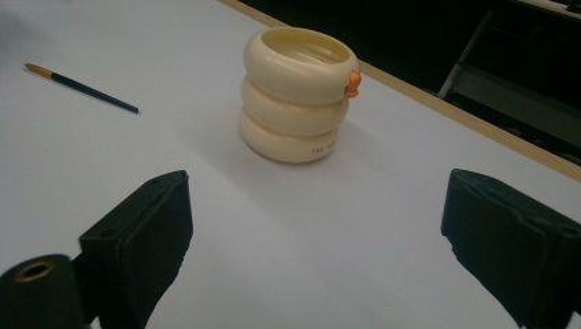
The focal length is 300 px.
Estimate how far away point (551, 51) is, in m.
1.43
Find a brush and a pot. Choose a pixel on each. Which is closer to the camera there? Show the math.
Brush: at (81, 87), depth ≈ 31.3 cm
Pot: at (296, 93), depth ≈ 23.5 cm
Compare the depths: 23.5 < 31.3
Closer: pot
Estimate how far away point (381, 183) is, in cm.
29.4
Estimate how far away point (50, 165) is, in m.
0.24
